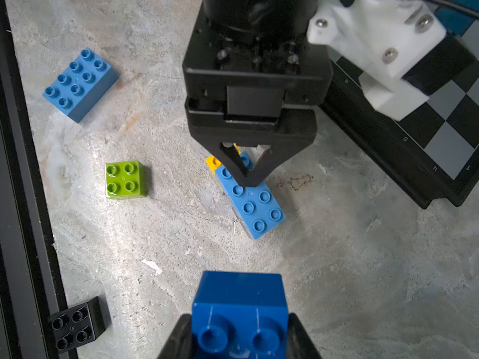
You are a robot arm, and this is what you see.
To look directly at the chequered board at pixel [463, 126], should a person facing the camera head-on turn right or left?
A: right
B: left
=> B
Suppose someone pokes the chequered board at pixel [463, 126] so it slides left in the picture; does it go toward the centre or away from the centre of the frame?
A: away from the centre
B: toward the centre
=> B
